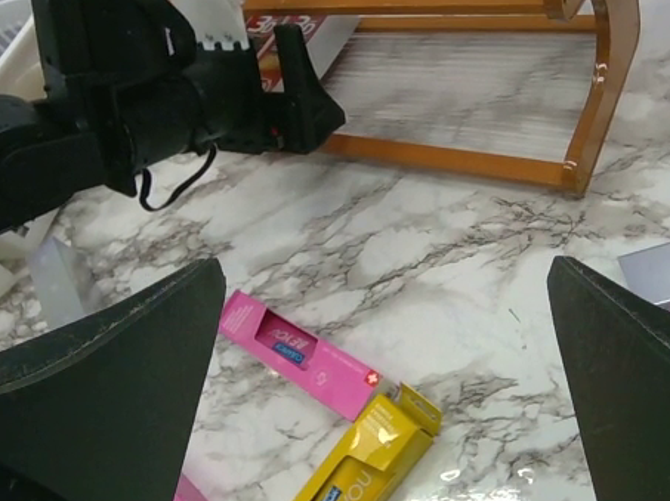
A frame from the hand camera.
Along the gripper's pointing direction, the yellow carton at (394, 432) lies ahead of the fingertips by 4.0 cm.
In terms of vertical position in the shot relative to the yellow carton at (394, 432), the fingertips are further up.
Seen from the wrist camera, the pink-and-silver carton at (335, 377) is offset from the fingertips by 4.3 cm to the left.
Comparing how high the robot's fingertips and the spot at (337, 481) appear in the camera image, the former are higher.
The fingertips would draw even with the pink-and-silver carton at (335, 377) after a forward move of 8.2 cm.
